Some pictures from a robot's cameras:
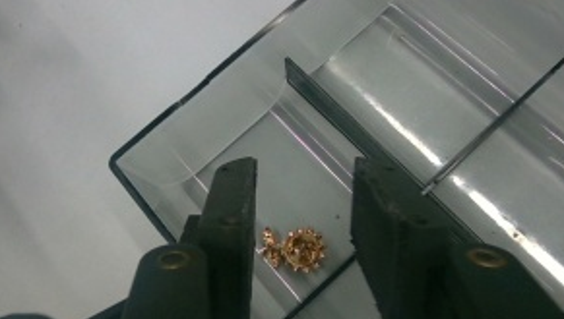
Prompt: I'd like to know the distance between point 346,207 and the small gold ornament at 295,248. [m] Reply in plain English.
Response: Straight-line distance, point 346,207 to the small gold ornament at 295,248: 0.02 metres.

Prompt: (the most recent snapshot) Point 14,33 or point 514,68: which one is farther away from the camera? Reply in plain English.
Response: As for point 14,33 and point 514,68, the farther away is point 14,33.

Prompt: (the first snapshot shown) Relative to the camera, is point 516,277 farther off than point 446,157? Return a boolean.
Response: false

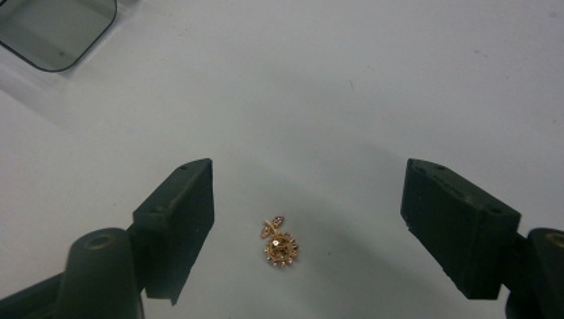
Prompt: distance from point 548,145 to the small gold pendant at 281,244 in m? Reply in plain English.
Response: A string stretched from point 548,145 to the small gold pendant at 281,244 would measure 0.14 metres.

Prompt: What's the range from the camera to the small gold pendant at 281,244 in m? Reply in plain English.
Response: The z-distance from the camera to the small gold pendant at 281,244 is 0.13 metres.

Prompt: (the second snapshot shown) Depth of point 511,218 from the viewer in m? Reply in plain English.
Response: Along the camera's viewing axis, point 511,218 is 0.06 metres out.

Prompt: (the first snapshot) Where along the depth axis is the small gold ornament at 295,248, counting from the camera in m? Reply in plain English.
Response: The distance from the camera to the small gold ornament at 295,248 comes out to 0.14 metres.

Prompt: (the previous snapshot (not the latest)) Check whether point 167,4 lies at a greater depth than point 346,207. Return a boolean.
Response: true

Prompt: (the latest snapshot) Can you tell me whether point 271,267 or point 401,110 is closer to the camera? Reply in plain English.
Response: Of point 271,267 and point 401,110, the camera is closer to point 271,267.

